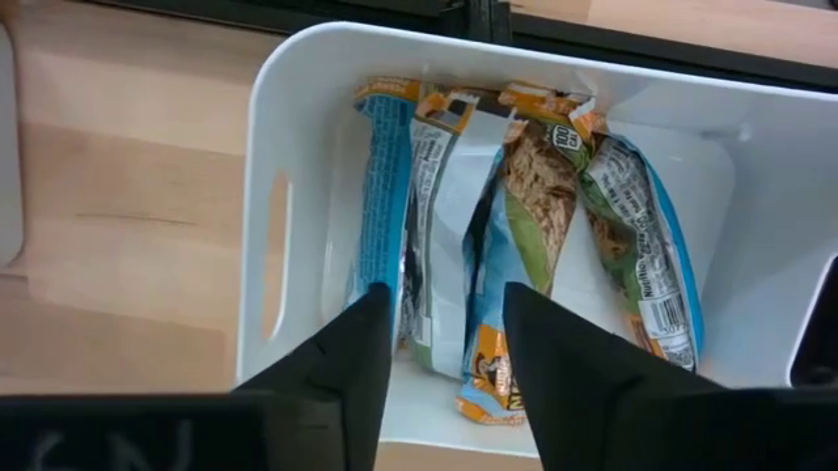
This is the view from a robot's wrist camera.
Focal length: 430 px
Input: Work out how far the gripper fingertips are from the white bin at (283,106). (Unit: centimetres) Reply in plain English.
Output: That's about 7.3 centimetres.
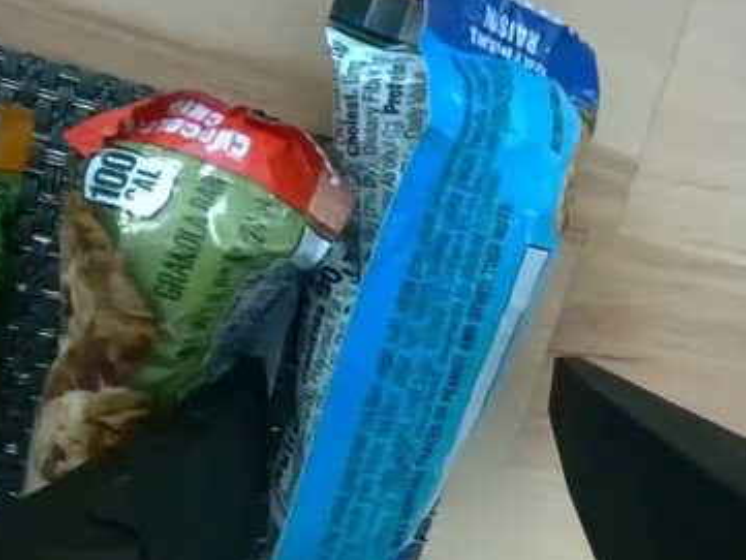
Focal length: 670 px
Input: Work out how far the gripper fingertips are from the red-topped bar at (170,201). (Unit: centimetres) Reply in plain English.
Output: That's about 5.4 centimetres.
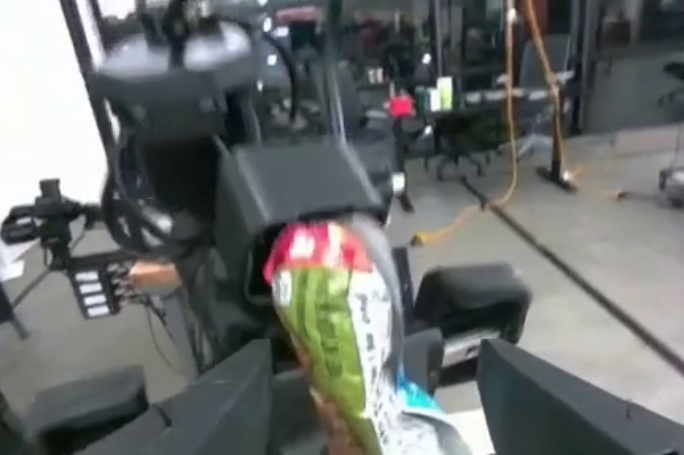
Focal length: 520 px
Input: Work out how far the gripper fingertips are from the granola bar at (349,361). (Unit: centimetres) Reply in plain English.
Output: That's about 1.4 centimetres.
